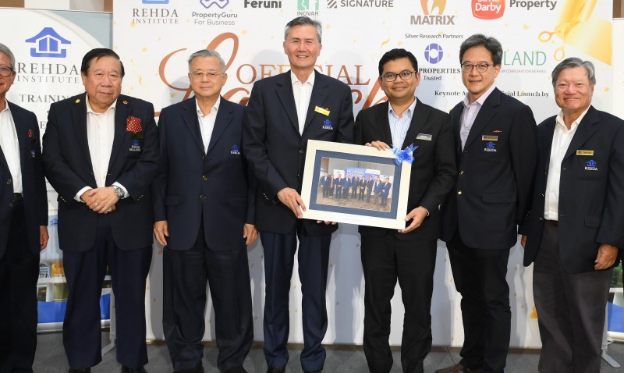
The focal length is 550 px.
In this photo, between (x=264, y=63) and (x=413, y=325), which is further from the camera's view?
(x=264, y=63)

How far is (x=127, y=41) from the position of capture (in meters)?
3.99

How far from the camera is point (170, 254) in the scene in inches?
130

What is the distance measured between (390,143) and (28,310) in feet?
7.28

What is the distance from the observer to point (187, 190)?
3.21 m

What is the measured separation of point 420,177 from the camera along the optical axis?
2989 mm

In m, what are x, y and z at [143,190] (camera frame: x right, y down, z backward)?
(-0.93, 0.02, -3.09)

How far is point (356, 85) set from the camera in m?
3.92

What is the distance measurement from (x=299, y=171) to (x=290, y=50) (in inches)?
26.6

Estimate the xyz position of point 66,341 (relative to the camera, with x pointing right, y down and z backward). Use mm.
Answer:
(-1399, 884, -3171)

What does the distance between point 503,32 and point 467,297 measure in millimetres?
1877

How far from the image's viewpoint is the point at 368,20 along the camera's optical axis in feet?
12.8

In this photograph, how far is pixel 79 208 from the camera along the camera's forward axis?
3.08m

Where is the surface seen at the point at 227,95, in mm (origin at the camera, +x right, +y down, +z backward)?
(-603, -647, -3985)

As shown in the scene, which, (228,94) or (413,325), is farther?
(228,94)

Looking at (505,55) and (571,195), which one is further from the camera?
(505,55)

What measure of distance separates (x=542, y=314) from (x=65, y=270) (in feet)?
8.84

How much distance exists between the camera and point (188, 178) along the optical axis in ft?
10.5

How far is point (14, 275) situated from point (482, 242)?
8.41 ft

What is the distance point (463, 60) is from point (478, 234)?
0.97m

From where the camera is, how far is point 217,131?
127 inches
